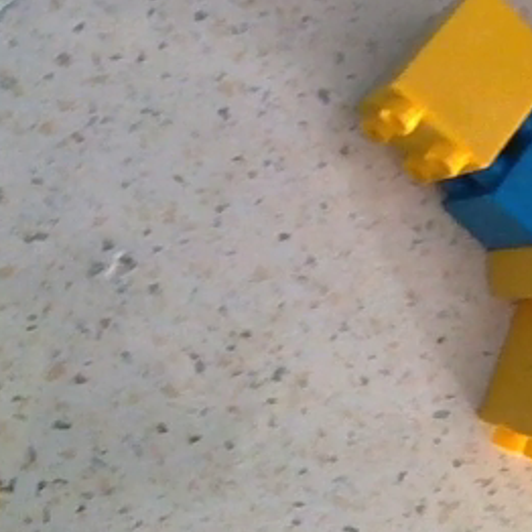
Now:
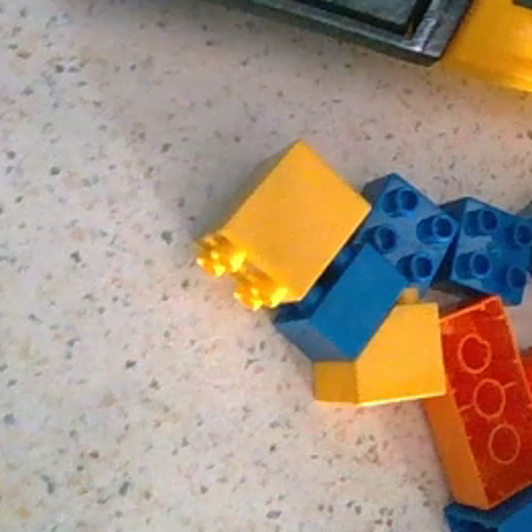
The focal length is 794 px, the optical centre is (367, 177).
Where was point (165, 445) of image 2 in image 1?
[323, 329]
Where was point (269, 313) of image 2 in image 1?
[439, 188]
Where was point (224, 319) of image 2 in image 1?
[387, 193]
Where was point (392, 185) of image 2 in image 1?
out of view
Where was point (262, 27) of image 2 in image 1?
out of view
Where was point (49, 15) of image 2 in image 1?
out of view
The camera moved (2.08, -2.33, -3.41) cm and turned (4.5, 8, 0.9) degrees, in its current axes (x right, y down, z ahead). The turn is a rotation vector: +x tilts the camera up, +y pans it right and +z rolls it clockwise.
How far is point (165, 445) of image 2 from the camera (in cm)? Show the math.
In image 1: (323, 329)
Lens distortion: small
Without the rotation = (323, 329) rotated by (-4.5, -8, -0.9) degrees = (211, 400)
Parallax in x = 211 - 165 = 46 px
Pixels from centre = 211 - 367 = -156 px
Depth = (focal length × move right - pixels from centre × move ahead) / parallax = (794 × 2.08 - (-156) × (-3.41)) / 46 = (1651.52 - 531.96) / 46 = 1119.56 / 46 = 24.3 cm
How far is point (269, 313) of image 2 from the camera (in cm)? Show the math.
In image 1: (439, 188)
Lens distortion: small
Without the rotation = (439, 188) rotated by (-4.5, -8, -0.9) degrees = (329, 250)
Parallax in y = 250 - 313 = -63 px
Pixels from centre = 250 - 177 = 73 px
Depth = (focal length × move down - pixels from centre × move ahead) / parallax = (794 × (-2.33) - 73 × (-3.41)) / (-63) = (-1850.02 - (-248.93)) / (-63) = -1601.09 / (-63) = 25.4 cm
